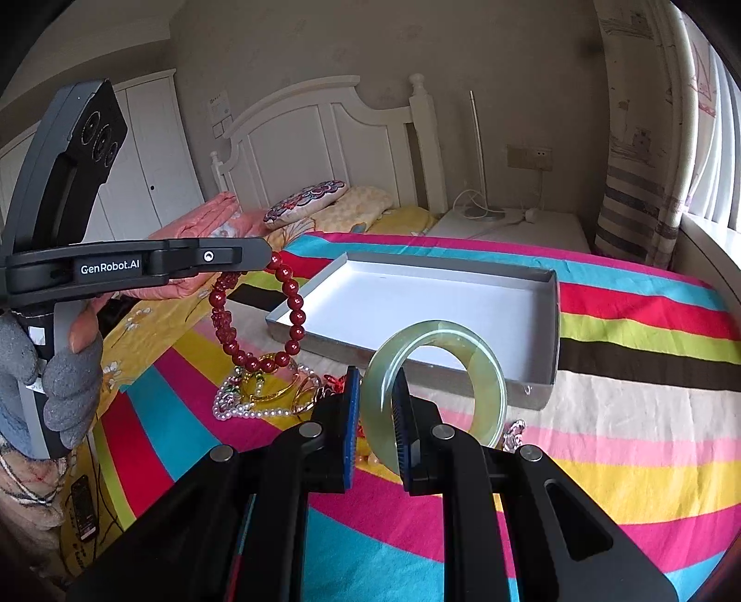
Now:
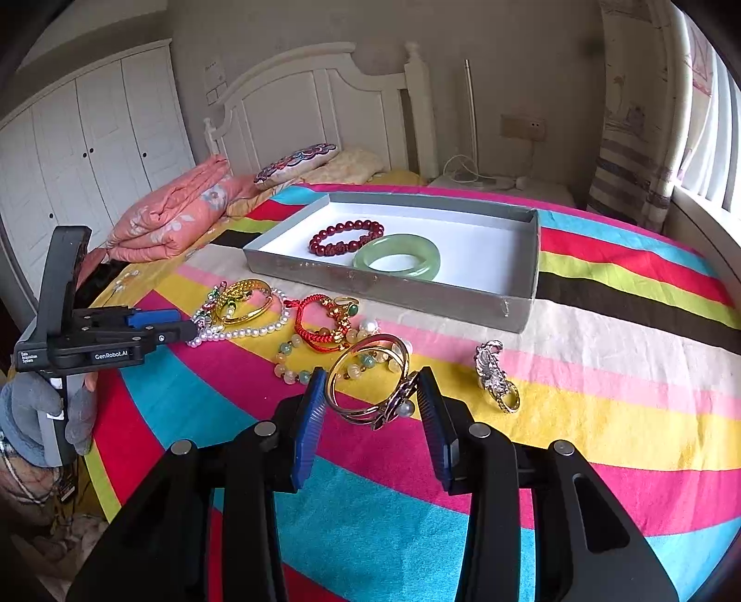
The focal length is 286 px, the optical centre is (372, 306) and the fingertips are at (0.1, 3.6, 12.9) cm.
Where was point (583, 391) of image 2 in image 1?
[595, 460]
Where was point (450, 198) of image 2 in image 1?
[467, 256]
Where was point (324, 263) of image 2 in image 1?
[352, 347]
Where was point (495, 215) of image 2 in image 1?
[513, 276]
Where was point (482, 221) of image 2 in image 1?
[500, 282]
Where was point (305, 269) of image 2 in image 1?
[331, 344]
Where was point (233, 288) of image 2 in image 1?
[259, 361]
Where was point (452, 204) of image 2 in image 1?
[469, 265]
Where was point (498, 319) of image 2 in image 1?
[520, 397]
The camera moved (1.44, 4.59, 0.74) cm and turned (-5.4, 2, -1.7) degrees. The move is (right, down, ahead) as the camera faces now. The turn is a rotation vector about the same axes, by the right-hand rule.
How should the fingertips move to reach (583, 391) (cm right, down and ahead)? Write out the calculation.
Same point in image 1: (595, 460)
Lens distortion: too large to triangulate
Estimated depth ≈ 13.8 cm
Right of the camera ≈ 13.3 cm
Down from the camera ≈ 5.4 cm
From the fingertips = (right, down, depth) − fingertips = (13.3, 5.4, 13.8) − (0.1, 3.6, 12.9) = (13.2, 1.8, 0.9) cm
If I closed now, would that point be between the fingertips? no
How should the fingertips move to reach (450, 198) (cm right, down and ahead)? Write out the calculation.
Same point in image 1: (467, 256)
Lens distortion: too large to triangulate
Estimated depth ≈ 31.7 cm
Right of the camera ≈ 9.4 cm
Down from the camera ≈ -12.9 cm
From the fingertips = (right, down, depth) − fingertips = (9.4, -12.9, 31.7) − (0.1, 3.6, 12.9) = (9.3, -16.5, 18.8) cm
If I closed now, would that point be between the fingertips? no
